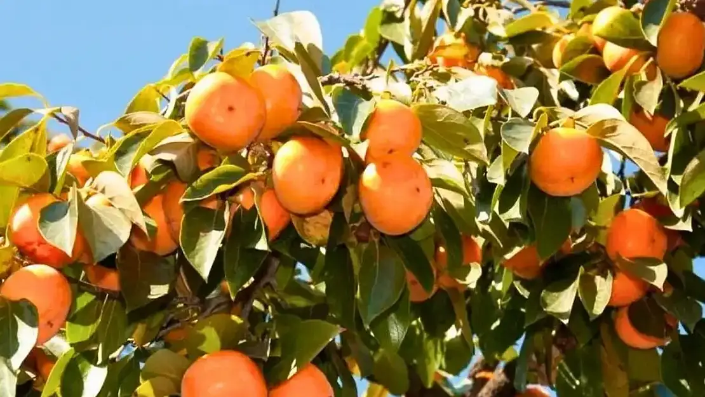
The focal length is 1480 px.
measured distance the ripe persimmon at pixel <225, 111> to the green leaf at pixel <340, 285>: 0.8 ft
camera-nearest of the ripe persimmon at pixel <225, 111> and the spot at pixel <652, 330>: The ripe persimmon at pixel <225, 111>
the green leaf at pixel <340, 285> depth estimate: 4.8 ft
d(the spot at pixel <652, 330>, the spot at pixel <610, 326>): 0.3 ft
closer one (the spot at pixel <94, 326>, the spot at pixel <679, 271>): The spot at pixel <94, 326>
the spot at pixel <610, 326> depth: 5.6 ft
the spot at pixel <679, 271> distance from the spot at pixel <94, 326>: 2.2 ft
